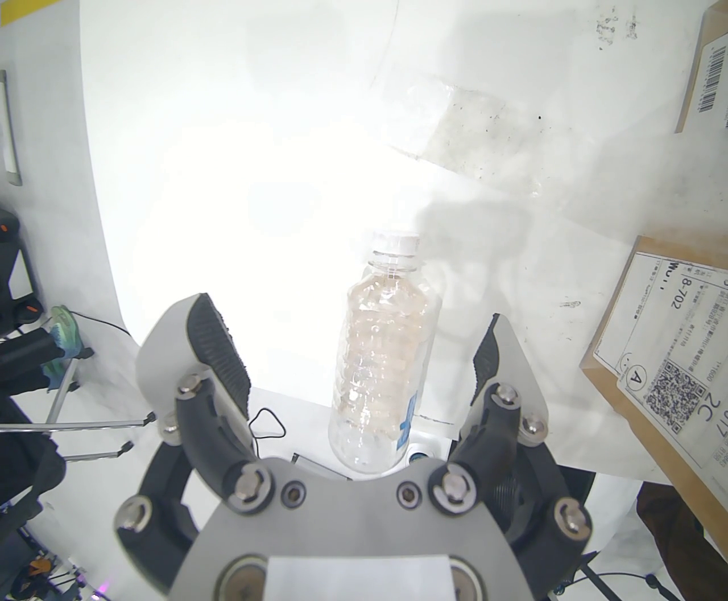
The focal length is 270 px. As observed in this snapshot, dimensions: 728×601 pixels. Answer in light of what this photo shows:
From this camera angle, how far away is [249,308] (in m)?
0.257

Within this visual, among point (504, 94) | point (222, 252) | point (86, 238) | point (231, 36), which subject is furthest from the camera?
point (86, 238)

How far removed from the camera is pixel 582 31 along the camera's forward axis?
0.135 metres

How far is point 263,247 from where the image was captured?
23.1 cm

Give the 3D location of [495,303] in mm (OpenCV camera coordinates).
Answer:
(105, 0, 201)

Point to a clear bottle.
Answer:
(375,386)

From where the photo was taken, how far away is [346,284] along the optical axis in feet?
0.739

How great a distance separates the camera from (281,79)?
7.17 inches

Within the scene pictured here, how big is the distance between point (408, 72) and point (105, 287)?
1.515m

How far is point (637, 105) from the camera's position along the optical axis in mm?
140

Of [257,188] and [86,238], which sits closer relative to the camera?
[257,188]

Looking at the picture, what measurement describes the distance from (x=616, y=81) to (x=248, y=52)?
0.236 meters

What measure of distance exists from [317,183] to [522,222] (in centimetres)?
14.7

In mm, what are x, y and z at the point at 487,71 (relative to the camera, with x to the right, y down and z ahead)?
(79, -139, 154)

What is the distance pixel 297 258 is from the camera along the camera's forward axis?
0.746 feet

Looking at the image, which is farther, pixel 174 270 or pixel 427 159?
pixel 174 270

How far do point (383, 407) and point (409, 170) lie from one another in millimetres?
164

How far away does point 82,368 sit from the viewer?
1398 mm
